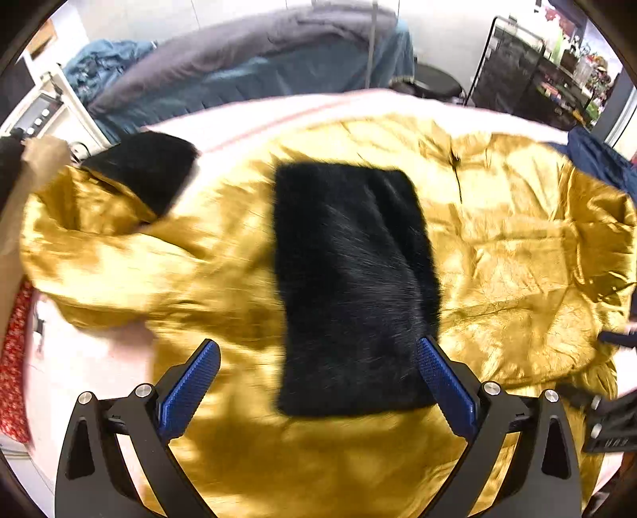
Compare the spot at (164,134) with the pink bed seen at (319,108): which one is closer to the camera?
The spot at (164,134) is in front.

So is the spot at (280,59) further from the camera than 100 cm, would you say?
no

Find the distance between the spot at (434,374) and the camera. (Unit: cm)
8.9 cm from the camera.

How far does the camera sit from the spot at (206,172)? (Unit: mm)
231 mm.

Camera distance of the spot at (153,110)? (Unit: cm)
That's 69.9 cm.

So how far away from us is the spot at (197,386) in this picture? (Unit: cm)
About 8.1 cm from the camera.

